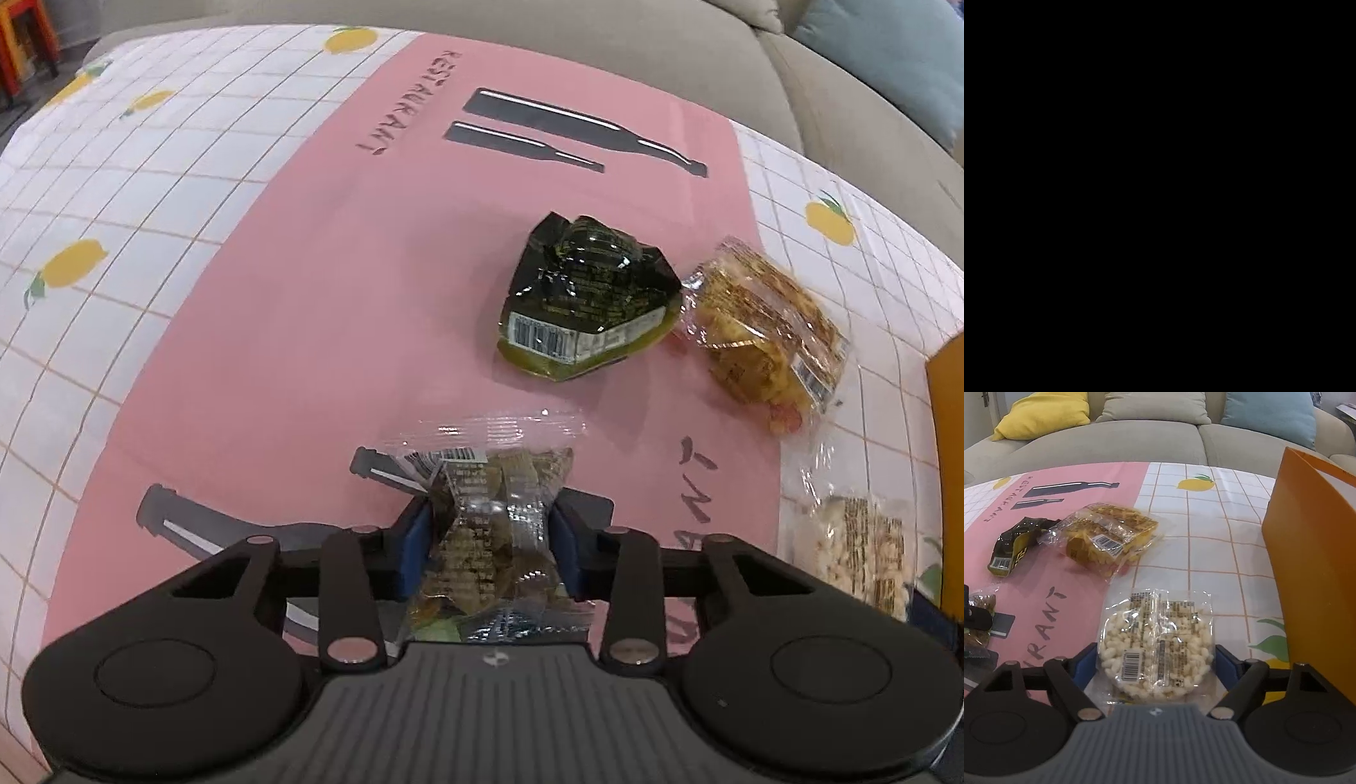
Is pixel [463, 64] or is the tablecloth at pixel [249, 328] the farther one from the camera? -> pixel [463, 64]
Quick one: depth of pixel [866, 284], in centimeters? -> approx. 26.7 centimeters
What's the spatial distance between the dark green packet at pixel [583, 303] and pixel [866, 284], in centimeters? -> approx. 26.3 centimeters
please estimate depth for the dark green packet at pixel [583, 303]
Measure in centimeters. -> approx. 18.9 centimeters
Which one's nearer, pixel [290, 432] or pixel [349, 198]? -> pixel [290, 432]
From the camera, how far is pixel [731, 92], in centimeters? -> approx. 38.4 centimeters
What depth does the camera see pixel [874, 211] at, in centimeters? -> approx. 33.0 centimeters
